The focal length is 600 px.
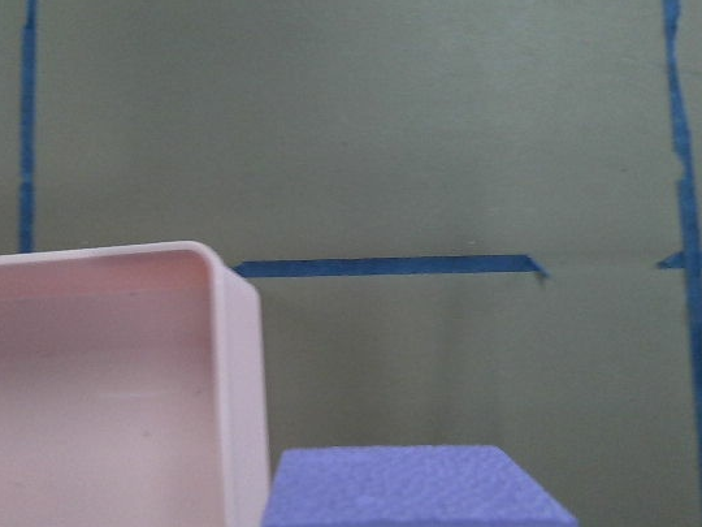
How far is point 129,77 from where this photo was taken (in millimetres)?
385

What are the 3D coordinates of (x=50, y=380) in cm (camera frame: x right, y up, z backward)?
(-18.3, -7.1, -36.6)

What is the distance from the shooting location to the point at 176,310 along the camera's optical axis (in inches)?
14.28

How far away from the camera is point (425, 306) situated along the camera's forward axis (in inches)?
13.82

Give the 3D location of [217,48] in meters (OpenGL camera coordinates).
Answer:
(-0.084, 0.136, -0.381)

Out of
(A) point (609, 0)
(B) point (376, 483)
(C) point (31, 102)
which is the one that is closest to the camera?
(B) point (376, 483)

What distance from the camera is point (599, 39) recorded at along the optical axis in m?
0.357

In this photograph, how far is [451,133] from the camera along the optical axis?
36.0 centimetres

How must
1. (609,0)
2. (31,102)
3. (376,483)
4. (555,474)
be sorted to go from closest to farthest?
(376,483)
(555,474)
(609,0)
(31,102)

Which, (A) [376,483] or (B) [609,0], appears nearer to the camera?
(A) [376,483]

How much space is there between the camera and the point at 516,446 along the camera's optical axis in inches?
13.31

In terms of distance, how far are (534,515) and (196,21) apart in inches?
14.45

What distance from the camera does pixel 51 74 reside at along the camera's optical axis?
39.0 cm

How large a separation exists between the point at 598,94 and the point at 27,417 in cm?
39.3

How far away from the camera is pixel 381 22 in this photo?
0.371 meters

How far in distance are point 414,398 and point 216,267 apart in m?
0.150

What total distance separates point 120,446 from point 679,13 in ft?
1.374

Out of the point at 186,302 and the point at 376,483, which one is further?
the point at 186,302

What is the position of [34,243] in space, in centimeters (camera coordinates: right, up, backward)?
(-20.0, 1.2, -37.9)

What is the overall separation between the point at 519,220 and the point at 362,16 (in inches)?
6.26

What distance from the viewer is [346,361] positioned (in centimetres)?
35.2

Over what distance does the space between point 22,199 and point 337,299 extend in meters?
0.212
